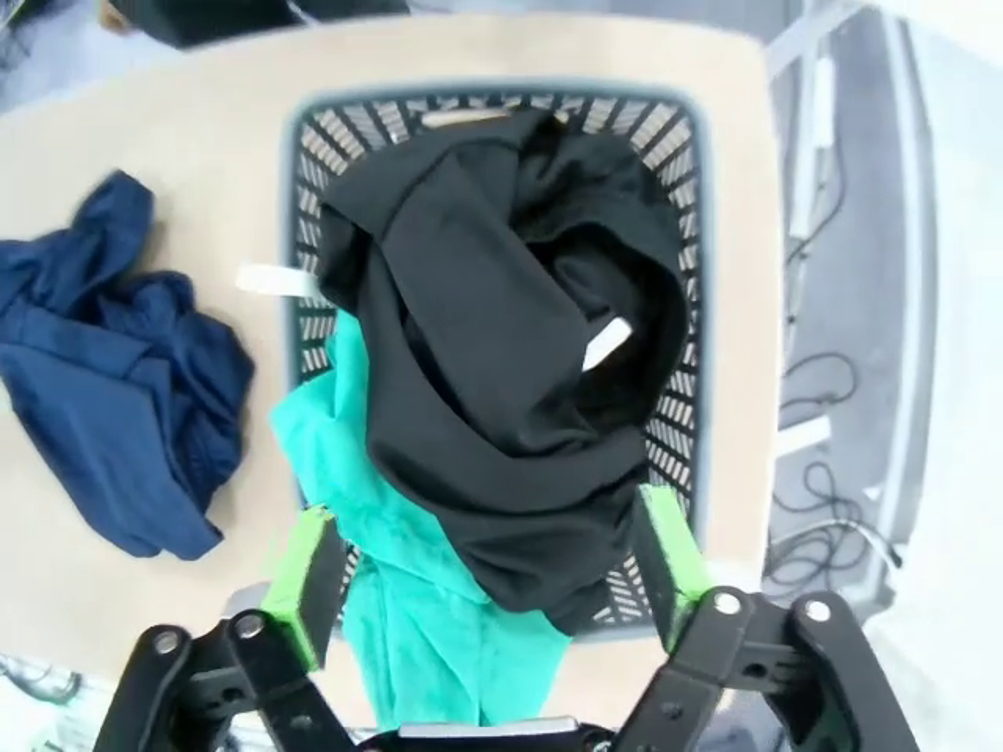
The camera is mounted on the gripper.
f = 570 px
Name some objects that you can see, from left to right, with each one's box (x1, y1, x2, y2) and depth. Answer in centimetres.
1. navy blue cloth: [0, 172, 254, 559]; 32.7 cm
2. turquoise cloth: [271, 312, 570, 730]; 26.8 cm
3. gray plastic basket: [284, 81, 710, 639]; 27.9 cm
4. black cloth: [318, 110, 688, 633]; 20.7 cm

